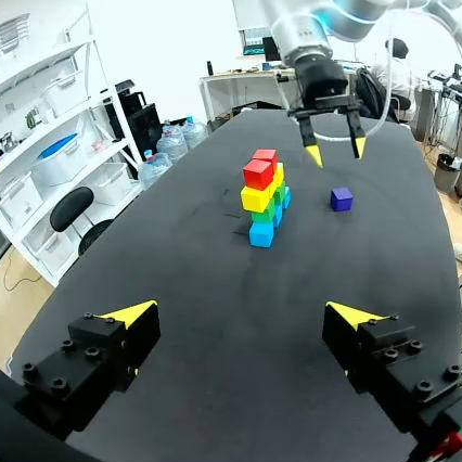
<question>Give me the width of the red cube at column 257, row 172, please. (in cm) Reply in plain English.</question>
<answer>I'd say 4 cm.</answer>
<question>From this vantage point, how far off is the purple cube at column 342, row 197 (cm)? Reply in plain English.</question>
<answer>It's 37 cm away.</answer>
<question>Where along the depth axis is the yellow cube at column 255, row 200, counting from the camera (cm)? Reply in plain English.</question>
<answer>Approximately 31 cm.</answer>
